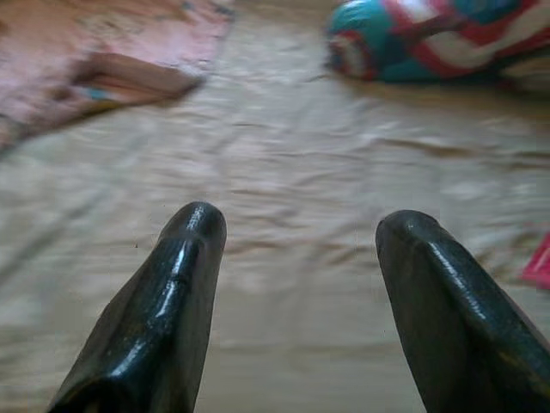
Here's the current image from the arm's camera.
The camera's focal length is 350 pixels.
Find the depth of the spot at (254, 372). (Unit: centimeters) Roughly 36.7cm from the viewpoint.
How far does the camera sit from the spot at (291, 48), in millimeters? The depth is 1012mm.
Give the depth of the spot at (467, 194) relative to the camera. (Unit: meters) Maybe 0.626m.
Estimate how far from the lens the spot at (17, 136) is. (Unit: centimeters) It's roughly 56.9cm from the lens.
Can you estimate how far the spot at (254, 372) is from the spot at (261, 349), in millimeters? ~26mm
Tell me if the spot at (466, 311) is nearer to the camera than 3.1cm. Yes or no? No
